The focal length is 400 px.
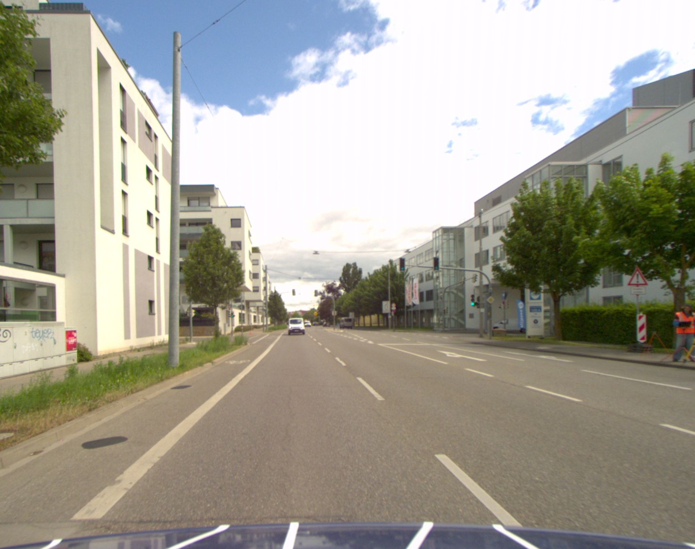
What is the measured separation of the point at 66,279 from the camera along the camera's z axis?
16.5 m

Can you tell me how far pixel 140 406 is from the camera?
7360 millimetres

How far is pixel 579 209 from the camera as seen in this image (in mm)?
23364

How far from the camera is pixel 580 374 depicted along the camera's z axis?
11.4 m

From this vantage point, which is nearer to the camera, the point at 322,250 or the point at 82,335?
the point at 82,335

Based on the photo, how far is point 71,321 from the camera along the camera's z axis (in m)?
16.3

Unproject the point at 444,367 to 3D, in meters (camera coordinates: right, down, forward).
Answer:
(2.92, 2.92, 12.52)

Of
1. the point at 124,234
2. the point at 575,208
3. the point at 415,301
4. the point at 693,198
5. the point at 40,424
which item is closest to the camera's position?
the point at 40,424

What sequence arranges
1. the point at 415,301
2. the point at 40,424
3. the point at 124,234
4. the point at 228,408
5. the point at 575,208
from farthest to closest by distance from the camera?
the point at 415,301 > the point at 575,208 > the point at 124,234 > the point at 228,408 > the point at 40,424

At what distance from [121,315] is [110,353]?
93.6 inches

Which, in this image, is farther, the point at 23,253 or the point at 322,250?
the point at 322,250

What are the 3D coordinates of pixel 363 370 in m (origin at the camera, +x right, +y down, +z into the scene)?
(0.43, 3.01, 12.17)

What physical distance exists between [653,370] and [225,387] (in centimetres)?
1249

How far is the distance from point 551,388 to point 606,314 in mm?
19759

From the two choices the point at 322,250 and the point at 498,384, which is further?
the point at 322,250

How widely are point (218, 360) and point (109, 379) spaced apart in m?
6.44

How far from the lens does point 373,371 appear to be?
38.8 feet

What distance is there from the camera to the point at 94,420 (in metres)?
5.84

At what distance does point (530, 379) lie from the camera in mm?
10148

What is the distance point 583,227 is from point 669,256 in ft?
15.6

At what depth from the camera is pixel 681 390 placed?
364 inches

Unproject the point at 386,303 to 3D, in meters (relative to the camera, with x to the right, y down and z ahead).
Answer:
(6.10, 5.13, 68.13)

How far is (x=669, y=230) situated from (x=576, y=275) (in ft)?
18.1
